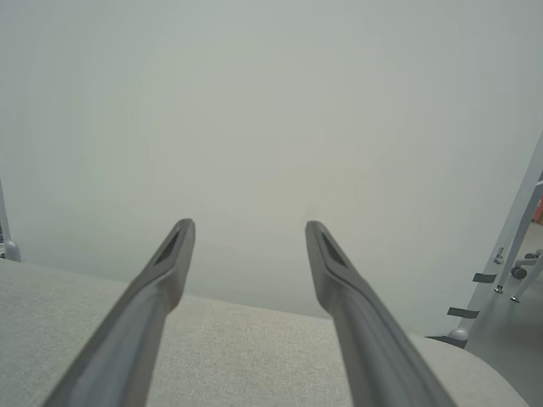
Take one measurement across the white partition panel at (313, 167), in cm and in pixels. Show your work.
Actual span: about 117.7 cm
Opposite edges: (0, 167), (526, 167)
Apparent span = 526 - 0 = 526 px
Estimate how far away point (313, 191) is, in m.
0.578
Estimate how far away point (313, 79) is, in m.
0.517
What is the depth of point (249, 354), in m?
0.339
